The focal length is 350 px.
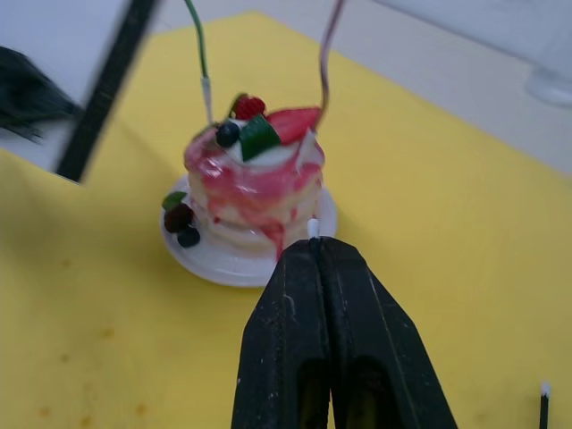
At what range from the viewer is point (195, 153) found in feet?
0.660

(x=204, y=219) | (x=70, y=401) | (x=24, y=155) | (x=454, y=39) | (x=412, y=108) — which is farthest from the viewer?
(x=454, y=39)

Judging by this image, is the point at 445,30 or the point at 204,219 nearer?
the point at 204,219

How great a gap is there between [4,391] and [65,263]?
7.4 cm

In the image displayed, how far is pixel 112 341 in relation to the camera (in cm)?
18.8

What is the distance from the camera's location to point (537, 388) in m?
0.187

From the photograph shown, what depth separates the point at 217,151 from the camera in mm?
195

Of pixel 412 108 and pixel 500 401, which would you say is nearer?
pixel 500 401

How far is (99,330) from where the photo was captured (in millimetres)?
192

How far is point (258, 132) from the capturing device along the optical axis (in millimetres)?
185

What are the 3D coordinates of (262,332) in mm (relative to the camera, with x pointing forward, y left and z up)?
(63, 4, -21)

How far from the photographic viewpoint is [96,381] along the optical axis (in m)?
0.175

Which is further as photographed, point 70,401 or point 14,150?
point 70,401

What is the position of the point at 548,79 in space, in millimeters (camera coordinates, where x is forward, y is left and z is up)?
(437, -337, 173)

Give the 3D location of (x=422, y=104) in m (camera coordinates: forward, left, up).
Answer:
(0.387, -0.153, 0.123)

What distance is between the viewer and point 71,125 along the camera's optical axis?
0.431ft

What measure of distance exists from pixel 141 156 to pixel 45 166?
16.4 centimetres

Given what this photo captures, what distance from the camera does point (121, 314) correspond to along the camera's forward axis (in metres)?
0.200

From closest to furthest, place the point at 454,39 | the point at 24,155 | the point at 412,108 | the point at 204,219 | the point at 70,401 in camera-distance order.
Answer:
the point at 24,155 → the point at 70,401 → the point at 204,219 → the point at 412,108 → the point at 454,39

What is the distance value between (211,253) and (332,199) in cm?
9.5

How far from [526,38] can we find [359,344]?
2.111 feet

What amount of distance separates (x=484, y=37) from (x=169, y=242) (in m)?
0.602

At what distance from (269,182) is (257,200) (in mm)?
12
